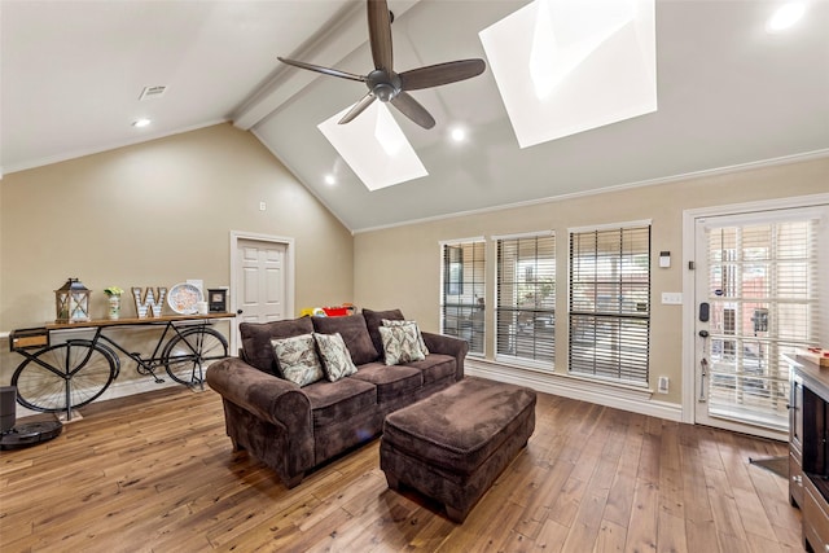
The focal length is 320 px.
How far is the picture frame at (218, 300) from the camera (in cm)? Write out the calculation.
Opposite edges: (218, 287), (218, 313)
Real size ≈ 34.0 cm
Size in pixels = 313 - 287 = 26 px
Distance from the camera = focal length · real size / size in pixels = 320 · 34.0 / 26 = 418.5 cm
